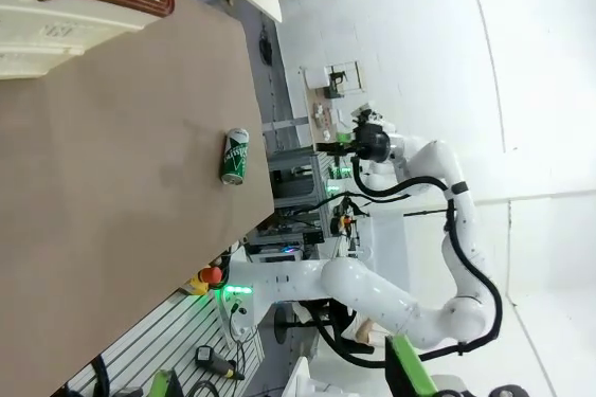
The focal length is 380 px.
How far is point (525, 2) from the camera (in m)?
2.95
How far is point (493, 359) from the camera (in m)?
3.50
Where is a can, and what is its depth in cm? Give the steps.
Location: (235, 156)
Edge pixels: (231, 183), (236, 128)
Span in pixels = sqrt((236 - 231)**2 + (183 - 128)**2) = 55 px
Physical span ~ 12.3 cm
Distance = focal length * physical span / span in pixels = 380 * 12.3 / 55 = 85.0 cm
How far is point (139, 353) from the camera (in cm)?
73.5
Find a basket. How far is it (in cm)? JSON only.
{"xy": [35, 16], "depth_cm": 21.1}
